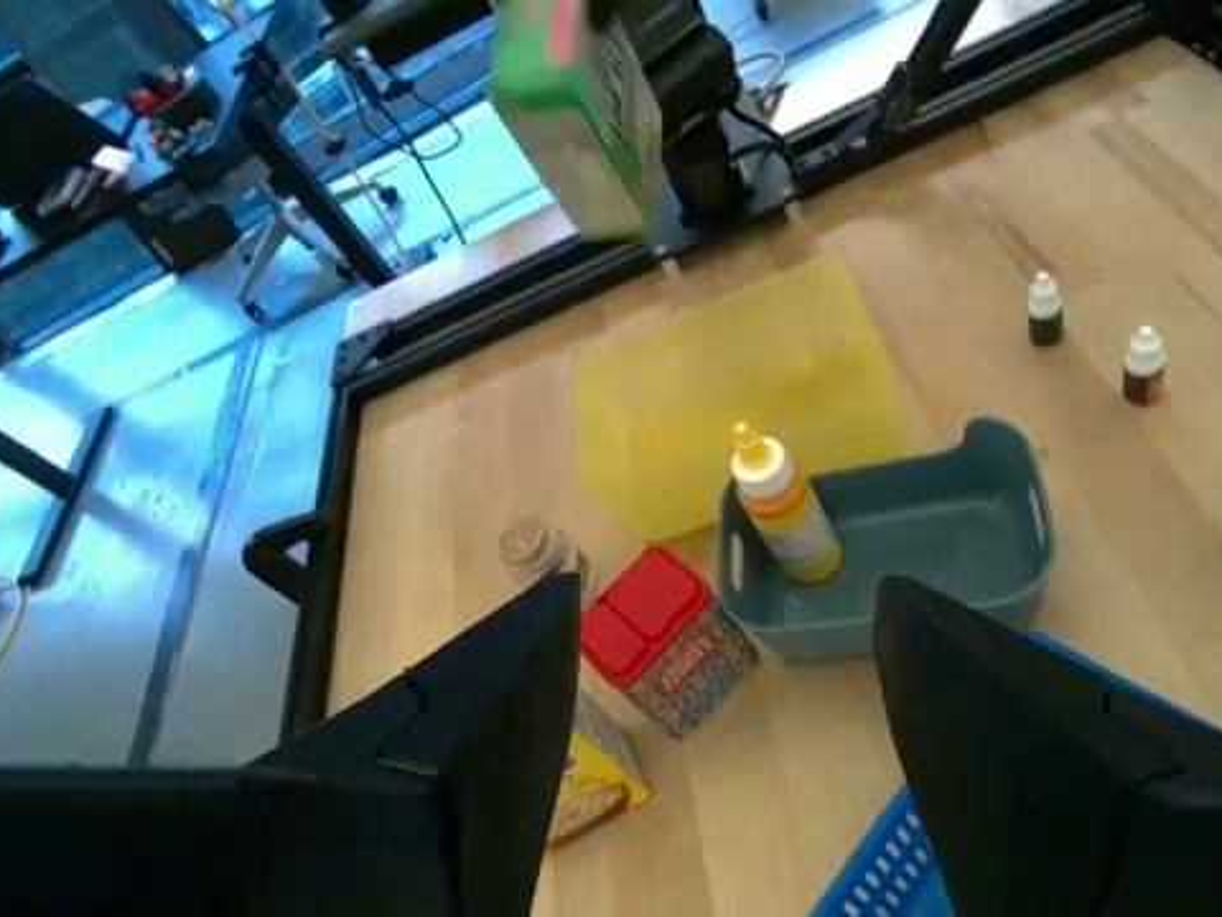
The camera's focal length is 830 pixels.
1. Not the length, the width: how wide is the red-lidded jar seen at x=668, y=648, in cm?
about 6.1 centimeters
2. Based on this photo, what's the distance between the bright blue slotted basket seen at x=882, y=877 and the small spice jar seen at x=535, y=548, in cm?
about 25.0 centimeters
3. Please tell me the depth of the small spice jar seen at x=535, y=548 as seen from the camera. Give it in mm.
about 480 millimeters
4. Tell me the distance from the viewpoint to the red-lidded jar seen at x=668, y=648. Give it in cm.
about 38.6 centimeters
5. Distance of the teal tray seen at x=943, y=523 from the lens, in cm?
about 44.3 centimeters
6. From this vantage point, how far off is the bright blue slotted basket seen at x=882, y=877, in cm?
about 32.5 centimeters
